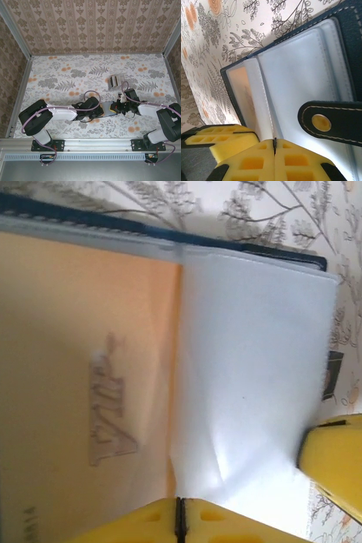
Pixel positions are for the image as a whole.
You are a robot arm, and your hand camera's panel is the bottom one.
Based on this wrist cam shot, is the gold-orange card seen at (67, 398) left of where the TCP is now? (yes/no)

yes

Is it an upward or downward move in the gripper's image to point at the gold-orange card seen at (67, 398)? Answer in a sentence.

For the fingers to point right at the gold-orange card seen at (67, 398), the wrist-cam view says move up.

